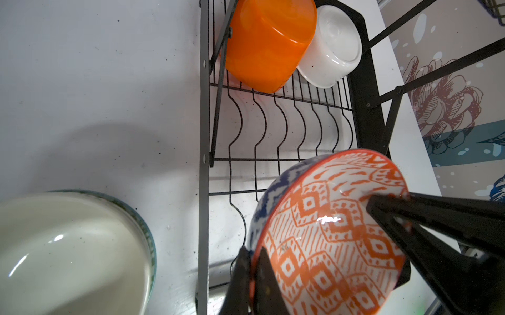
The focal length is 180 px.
the white bowl seen at (332, 57) offset left or right of the jaws - Right 11.6 centimeters
fingertips to the orange-and-white patterned glazed ceramic bowl seen at (337, 261) - 9.0 centimeters
the white bowl seen at (332, 57) forward distance from tips along the tool axis - 21.5 centimeters
Wrist-cam up/down from the tool axis toward the white bowl seen at (332, 57) - Up
